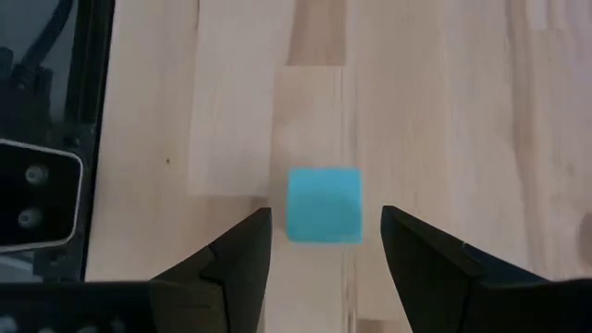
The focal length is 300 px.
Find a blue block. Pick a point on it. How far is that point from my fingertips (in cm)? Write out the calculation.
Where the fingertips would meet: at (331, 218), depth: about 10.9 cm
Blue block: at (324, 189), depth: about 12.0 cm
Forward = object depth - fingertip depth = 12.0 - 10.9 = 1.1 cm
Right of the fingertips: about -0.2 cm
Down from the fingertips: about -1.0 cm
Total distance = sqrt(forward^2 + right^2 + down^2) = sqrt(1.1^2 + (-0.2)^2 + (-1.0)^2) = 1.5 cm
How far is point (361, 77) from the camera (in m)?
0.152
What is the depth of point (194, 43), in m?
0.161
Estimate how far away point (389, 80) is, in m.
0.151
